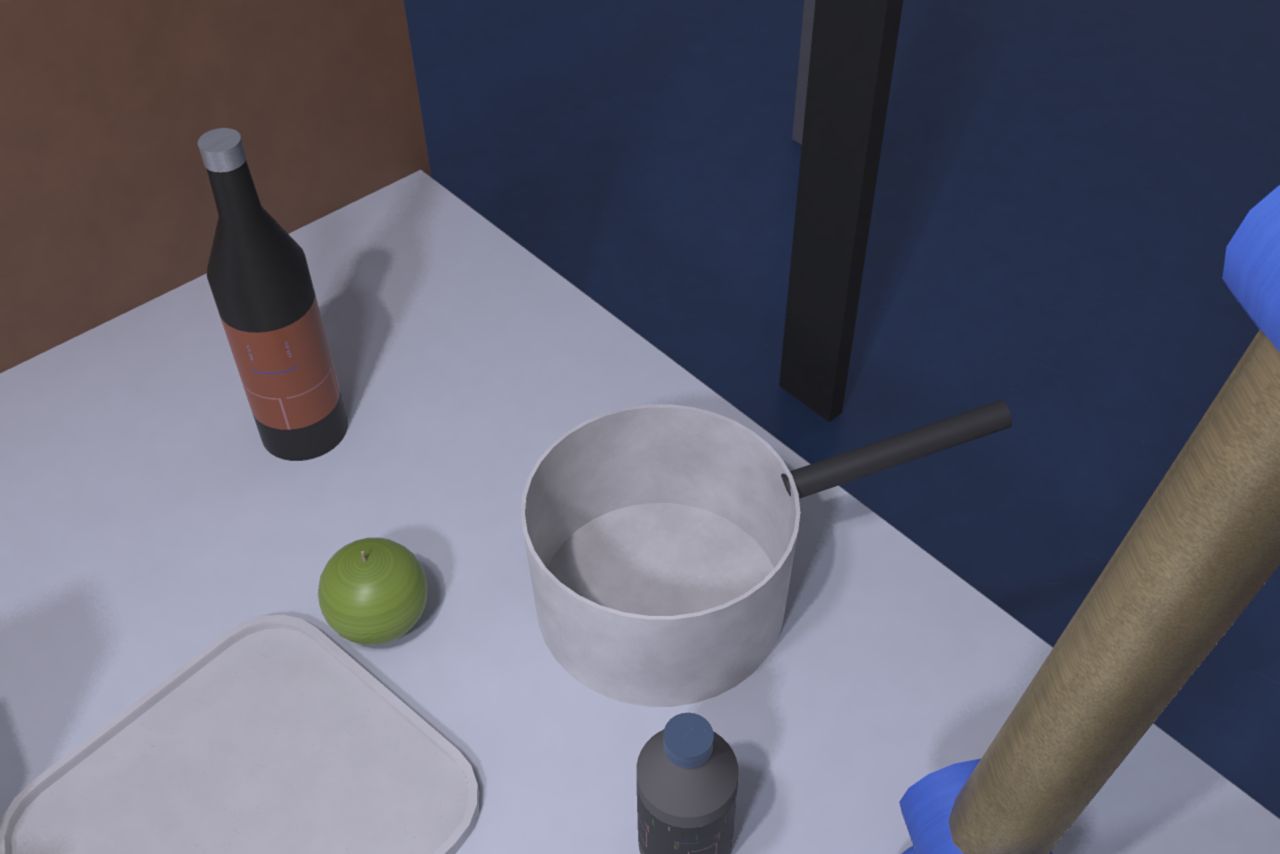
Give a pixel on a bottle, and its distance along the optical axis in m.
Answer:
(270, 313), 0.986 m

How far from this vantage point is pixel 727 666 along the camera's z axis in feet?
3.01

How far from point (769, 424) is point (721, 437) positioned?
1358 millimetres

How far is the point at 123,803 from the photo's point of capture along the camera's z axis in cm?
88.6

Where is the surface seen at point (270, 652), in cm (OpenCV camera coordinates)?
(-27.9, 17.0, 96.9)

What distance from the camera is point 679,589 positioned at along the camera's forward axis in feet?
3.29

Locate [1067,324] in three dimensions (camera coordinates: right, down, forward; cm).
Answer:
(83.8, -20.1, 251.2)

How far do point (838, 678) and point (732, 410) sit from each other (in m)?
0.28

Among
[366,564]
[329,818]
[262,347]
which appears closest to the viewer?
[329,818]

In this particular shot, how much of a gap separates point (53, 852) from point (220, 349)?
49.6 cm

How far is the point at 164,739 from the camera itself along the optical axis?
0.92 m

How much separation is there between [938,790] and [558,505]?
1.263 feet

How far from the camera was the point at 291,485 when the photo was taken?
108.7 cm

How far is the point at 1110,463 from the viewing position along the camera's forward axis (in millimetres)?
2262

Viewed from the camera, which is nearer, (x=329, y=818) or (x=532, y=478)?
(x=329, y=818)

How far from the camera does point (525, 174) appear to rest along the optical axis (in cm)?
287.3

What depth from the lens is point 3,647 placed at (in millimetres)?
978
